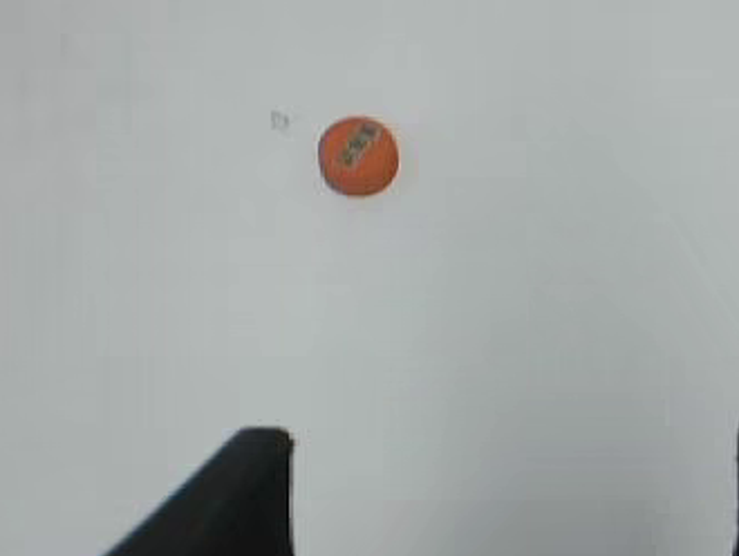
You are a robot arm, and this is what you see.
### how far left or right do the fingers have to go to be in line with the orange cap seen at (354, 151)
Roughly 5.5 cm to the left for the orange cap seen at (354, 151).

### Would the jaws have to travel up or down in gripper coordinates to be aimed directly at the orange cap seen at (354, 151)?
In the gripper frame, the vertical direction toward the orange cap seen at (354, 151) is down.

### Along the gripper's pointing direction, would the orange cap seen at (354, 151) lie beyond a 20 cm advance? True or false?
True.

